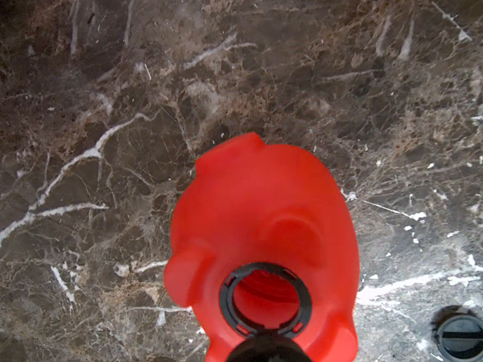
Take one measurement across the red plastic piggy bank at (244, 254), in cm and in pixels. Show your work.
Real size ≈ 9.0 cm
Endpoints: (171, 258), (357, 249)
Size in the image = √((357 − 171)² + (258 − 249)²) = 186 px
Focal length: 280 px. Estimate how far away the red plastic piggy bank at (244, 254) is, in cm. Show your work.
Depth = focal length × real size / size in the image = 280 × 9.0 / 186 = 13.5 cm
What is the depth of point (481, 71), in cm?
18.1
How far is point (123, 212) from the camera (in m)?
0.250
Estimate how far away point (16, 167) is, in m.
0.269
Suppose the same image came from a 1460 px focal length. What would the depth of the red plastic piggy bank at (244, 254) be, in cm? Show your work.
Depth = focal length × real size / size in the image = 1460 × 9.0 / 186 = 70.6 cm
